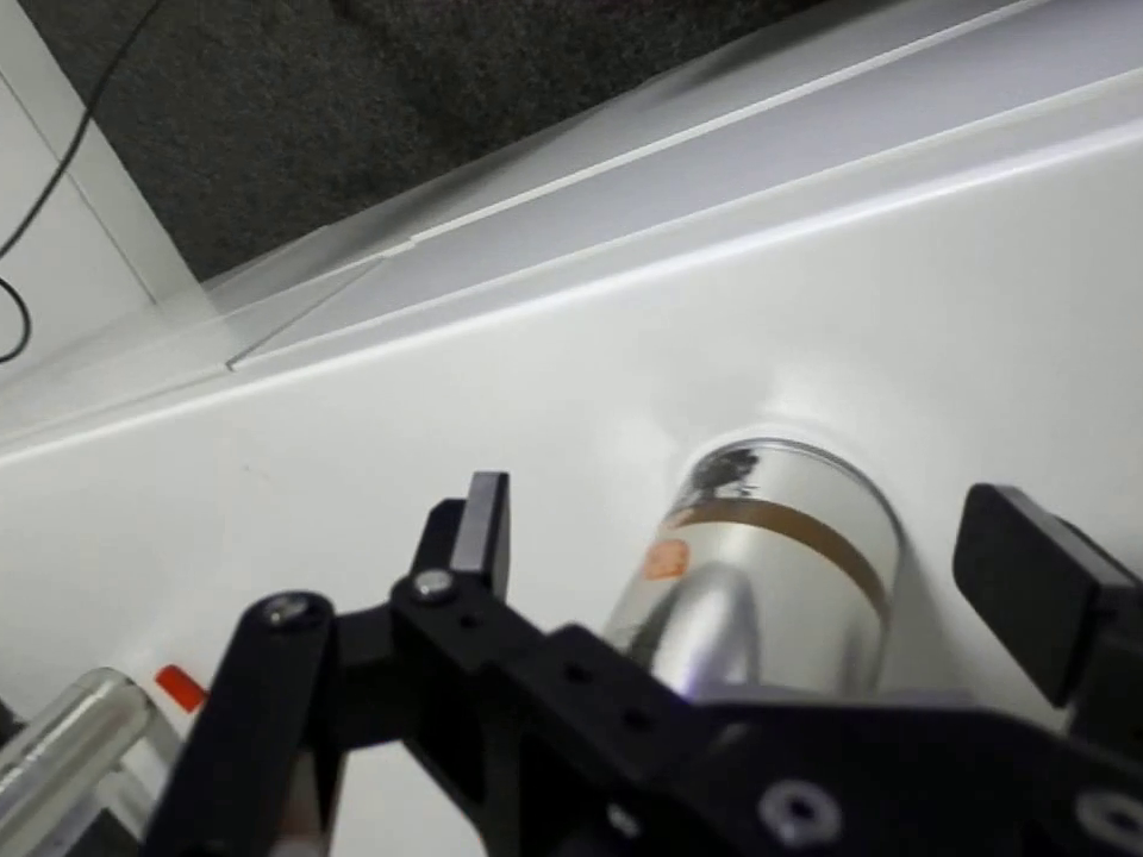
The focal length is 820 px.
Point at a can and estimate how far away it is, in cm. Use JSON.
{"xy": [782, 583], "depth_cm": 20.9}
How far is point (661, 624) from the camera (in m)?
0.206
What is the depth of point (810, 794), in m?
0.072
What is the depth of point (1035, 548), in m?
0.135
